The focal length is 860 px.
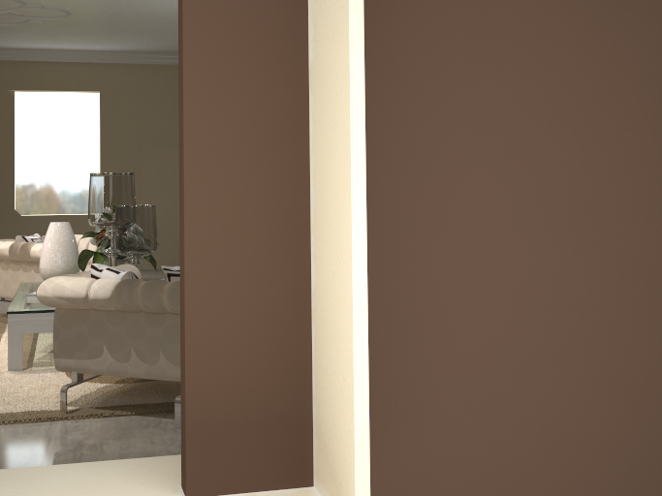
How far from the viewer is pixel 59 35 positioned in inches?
312

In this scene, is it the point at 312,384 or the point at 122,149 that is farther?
the point at 122,149

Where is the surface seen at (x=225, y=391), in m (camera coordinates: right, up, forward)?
(-0.11, -0.15, 0.92)

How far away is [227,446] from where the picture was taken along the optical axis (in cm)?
92

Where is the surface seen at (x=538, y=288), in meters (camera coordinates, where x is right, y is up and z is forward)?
(0.24, -0.04, 1.02)

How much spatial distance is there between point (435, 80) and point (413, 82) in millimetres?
27

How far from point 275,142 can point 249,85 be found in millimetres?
67

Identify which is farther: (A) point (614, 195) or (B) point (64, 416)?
(B) point (64, 416)

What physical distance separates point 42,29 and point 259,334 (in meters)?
7.47

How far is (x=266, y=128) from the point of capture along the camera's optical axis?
0.91 meters

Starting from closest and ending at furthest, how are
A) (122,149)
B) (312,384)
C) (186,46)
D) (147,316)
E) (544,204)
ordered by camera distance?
(186,46) < (312,384) < (544,204) < (147,316) < (122,149)

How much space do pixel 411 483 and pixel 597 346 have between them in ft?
0.90

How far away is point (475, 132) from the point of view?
0.98 metres

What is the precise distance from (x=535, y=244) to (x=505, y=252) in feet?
0.13

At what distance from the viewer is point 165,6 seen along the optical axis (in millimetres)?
6702

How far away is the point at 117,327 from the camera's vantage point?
11.4 feet

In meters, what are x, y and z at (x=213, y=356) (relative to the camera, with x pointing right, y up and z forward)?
(-0.12, -0.11, 0.91)

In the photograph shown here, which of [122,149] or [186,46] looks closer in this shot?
[186,46]

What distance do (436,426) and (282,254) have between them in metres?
0.26

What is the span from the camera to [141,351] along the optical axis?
344cm

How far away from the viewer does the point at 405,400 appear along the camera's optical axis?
0.98m

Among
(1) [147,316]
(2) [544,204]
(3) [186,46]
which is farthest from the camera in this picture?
(1) [147,316]

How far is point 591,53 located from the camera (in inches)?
40.3
